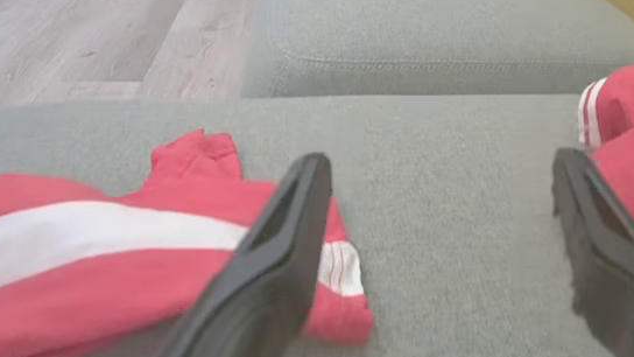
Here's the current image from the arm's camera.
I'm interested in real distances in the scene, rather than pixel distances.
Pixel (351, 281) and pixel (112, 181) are 17.8 cm apart.
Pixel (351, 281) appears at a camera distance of 28.3 cm.
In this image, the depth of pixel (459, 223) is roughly 32.5 cm.
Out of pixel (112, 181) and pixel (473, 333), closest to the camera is pixel (473, 333).
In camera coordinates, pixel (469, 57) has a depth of 63.9 cm.
